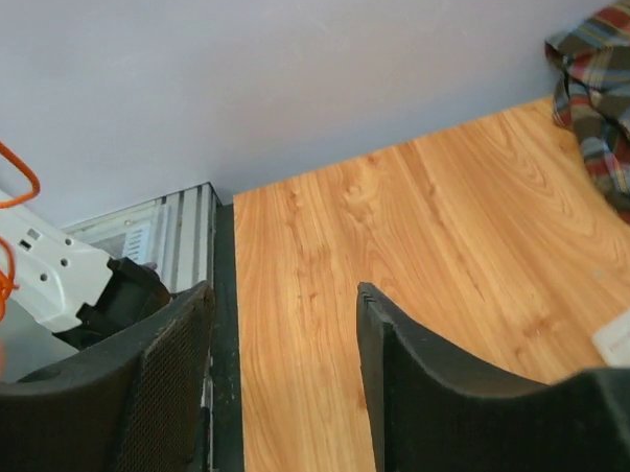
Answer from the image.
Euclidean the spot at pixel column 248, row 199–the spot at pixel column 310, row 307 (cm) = 22
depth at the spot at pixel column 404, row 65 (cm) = 61
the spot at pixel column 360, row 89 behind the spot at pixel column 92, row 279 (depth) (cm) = 27
